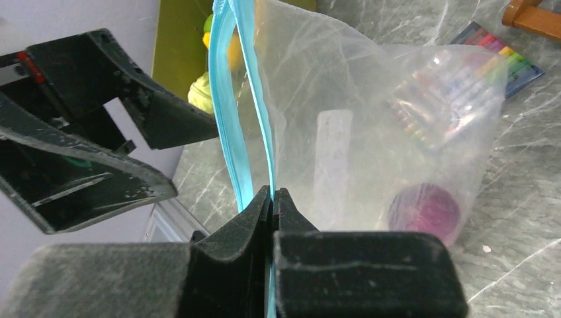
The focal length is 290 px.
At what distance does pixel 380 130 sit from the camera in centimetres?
38.6

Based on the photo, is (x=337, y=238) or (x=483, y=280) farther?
(x=483, y=280)

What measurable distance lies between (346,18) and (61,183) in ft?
1.49

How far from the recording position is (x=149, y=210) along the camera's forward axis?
741mm

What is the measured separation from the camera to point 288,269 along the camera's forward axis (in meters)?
0.03

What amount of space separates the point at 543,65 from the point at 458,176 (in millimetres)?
143

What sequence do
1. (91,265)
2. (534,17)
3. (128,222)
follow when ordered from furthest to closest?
(128,222), (534,17), (91,265)

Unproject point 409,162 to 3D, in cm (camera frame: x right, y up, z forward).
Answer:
(15.9, -0.6, 36.7)

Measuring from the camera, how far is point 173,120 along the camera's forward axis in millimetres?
229

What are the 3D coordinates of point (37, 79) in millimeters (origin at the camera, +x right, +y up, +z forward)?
(-161, 50, 184)

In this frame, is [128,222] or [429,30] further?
[128,222]

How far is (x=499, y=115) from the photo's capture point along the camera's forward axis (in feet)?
1.04

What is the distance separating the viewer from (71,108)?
0.638ft

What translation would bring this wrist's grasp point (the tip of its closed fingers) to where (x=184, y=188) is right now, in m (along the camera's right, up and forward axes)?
(-0.232, -0.054, 0.526)

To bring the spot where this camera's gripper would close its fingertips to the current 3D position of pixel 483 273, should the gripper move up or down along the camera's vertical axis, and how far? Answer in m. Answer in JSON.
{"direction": "down", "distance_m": 0.105}

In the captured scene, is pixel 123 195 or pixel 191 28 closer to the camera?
pixel 123 195

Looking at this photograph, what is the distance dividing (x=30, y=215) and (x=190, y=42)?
0.50 m

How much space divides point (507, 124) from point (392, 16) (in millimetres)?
220

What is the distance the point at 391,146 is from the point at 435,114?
65 mm

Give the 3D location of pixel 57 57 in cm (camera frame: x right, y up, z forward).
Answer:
(-15.4, 6.7, 19.1)

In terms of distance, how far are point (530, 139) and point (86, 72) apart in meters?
0.42

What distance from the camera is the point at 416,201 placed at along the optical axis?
1.161ft

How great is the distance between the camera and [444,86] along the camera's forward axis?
0.35 m

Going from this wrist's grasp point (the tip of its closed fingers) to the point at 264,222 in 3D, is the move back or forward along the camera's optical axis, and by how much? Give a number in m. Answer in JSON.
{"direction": "back", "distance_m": 0.052}

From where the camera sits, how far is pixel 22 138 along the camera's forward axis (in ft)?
0.46

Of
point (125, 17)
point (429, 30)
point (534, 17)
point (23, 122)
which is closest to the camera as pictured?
point (23, 122)

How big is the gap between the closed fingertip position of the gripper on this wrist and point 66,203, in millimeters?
129
